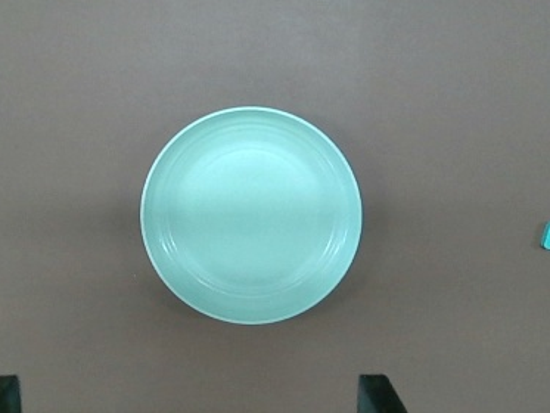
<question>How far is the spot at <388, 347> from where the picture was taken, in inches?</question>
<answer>around 22.2in</answer>
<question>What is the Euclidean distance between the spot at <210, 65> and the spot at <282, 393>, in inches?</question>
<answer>around 12.6in</answer>
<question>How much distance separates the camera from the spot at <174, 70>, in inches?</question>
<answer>around 20.1in</answer>
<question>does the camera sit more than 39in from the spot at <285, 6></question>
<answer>no</answer>
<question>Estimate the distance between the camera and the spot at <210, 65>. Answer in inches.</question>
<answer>around 20.1in</answer>
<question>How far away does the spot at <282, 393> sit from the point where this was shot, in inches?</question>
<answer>around 22.4in</answer>
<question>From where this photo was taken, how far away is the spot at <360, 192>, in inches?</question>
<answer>around 21.2in</answer>
